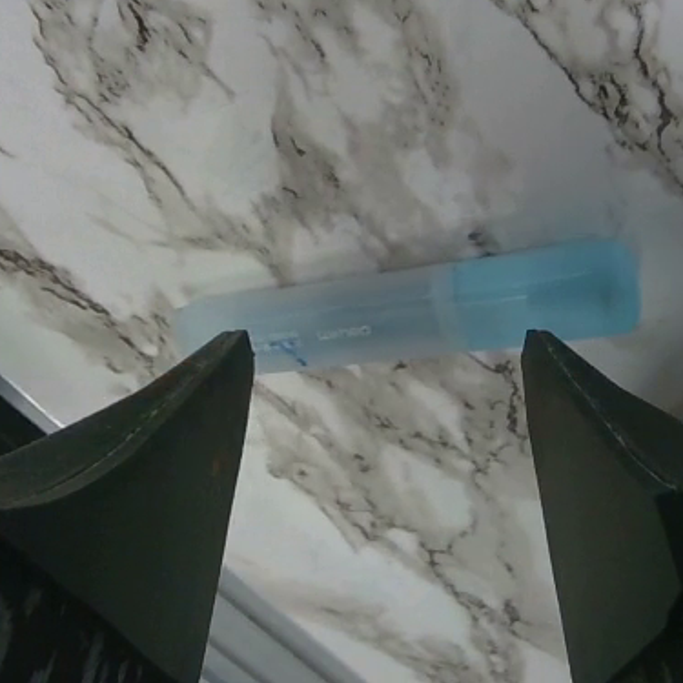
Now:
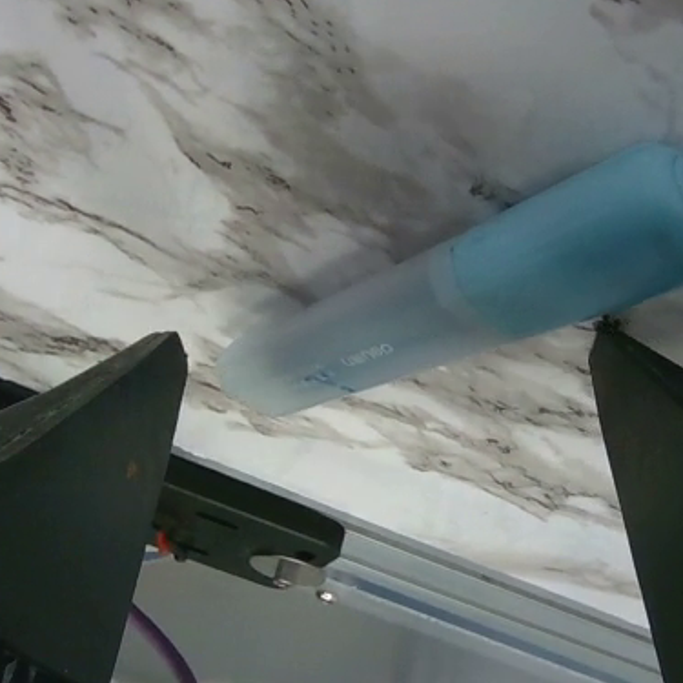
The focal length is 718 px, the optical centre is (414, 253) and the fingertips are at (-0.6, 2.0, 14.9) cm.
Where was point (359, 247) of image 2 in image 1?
[359, 251]
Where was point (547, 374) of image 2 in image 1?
[438, 401]
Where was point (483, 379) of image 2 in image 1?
[386, 394]
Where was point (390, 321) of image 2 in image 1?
[381, 309]
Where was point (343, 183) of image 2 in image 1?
[382, 198]
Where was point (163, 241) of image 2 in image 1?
[194, 193]
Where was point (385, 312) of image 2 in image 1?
[379, 301]
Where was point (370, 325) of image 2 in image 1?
[361, 308]
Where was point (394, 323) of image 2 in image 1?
[383, 311]
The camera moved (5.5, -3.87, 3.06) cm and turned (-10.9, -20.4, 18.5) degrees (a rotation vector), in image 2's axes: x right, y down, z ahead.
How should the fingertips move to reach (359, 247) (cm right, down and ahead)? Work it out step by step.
Match in image 1: (359, 251)
Lens distortion: small
With the camera's turn undone = (359, 251) rotated by (10.9, 20.4, -18.5) degrees = (597, 87)
Disparity in x = 597 − 359 = 238 px
Pixels from centre = 597 − 414 = 183 px
Depth = (focal length × move right − pixels from centre × move ahead) / disparity = (718 × 5.5 − 183 × 3.06) / 238 = (3949 − 559.98) / 238 = 3389.02 / 238 = 14.2 cm
Right of the camera = (x − centre x) × depth / focal length = (359 − 414) × 14.2 / 718 = -1.1 cm
Down from the camera = (y − centre y) × depth / focal length = (247 − 253) × 14.2 / 718 = -0.1 cm
Offset = (right, down, depth) − fingertips = (-1.1, -0.1, 14.2) − (-0.6, 2.0, 14.9) = (-0.5, -2.1, -0.7) cm
Between the fingers? no
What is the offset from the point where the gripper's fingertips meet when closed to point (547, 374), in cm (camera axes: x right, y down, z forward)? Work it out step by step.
Match in image 1: (438, 401)
Lens distortion: small
With the camera's turn undone = (438, 401) rotated by (10.9, 20.4, -18.5) degrees = (730, 210)
Disparity in x = 730 − 547 = 183 px
Pixels from centre = 730 − 414 = 316 px
Depth = (focal length × move right − pixels from centre × move ahead) / disparity = (718 × 5.5 − 316 × 3.06) / 183 = (3949 − 966.96) / 183 = 2982.04 / 183 = 16.3 cm
Right of the camera = (x − centre x) × depth / focal length = (547 − 414) × 16.3 / 718 = 3.0 cm
Down from the camera = (y − centre y) × depth / focal length = (374 − 253) × 16.3 / 718 = 2.7 cm
Offset = (right, down, depth) − fingertips = (3.0, 2.7, 16.3) − (-0.6, 2.0, 14.9) = (3.6, 0.7, 1.4) cm
Between the fingers? maybe
